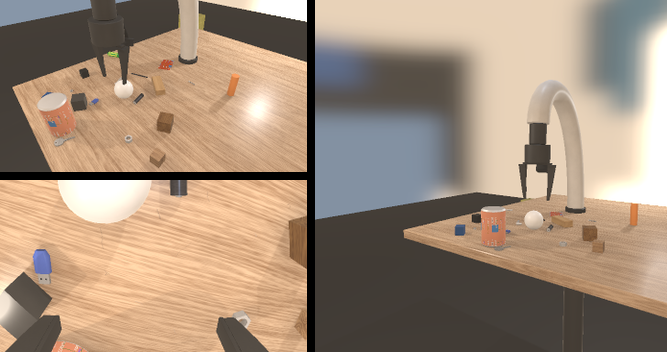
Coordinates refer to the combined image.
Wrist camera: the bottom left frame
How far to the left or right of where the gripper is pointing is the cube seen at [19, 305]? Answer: Left: 10.7 cm.
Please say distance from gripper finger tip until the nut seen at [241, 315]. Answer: 16.8 cm.
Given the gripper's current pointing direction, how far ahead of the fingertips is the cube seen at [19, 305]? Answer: 7.8 cm.
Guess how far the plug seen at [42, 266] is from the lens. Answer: 20.9 cm.
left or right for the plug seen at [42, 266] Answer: Left.
